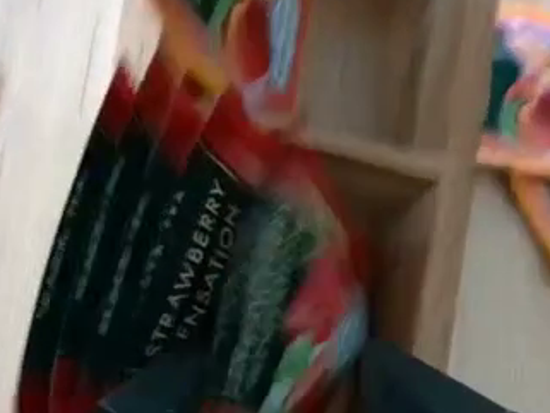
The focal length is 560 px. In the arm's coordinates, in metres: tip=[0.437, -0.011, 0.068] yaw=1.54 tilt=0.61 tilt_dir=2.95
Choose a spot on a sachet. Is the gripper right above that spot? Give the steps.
Sachet: pixel (283, 307)
Spot straight below the gripper: (288, 370)
Error right in the picture ≈ -0.001 m
Error up in the picture ≈ 0.013 m
Picture right, in the arm's axes = (cos(yaw), sin(yaw)) = (cos(1.54), sin(1.54)) = (0.031, 1.000)
Picture up, in the arm's axes = (-sin(yaw), cos(yaw)) = (-1.000, 0.031)
Move = error right × picture right + error up × picture up = -0.001 × (0.031, 1.000) + 0.013 × (-1.000, 0.031) = (-0.013, -0.001) m
Target = tip + move = (0.437, -0.011) + (-0.013, -0.001) = (0.424, -0.012) m
Length of the move = √((-0.013)² + (-0.001)²) = 0.013 m
Lined up (within 0.02 m)? 0.013 < 0.02, so yes
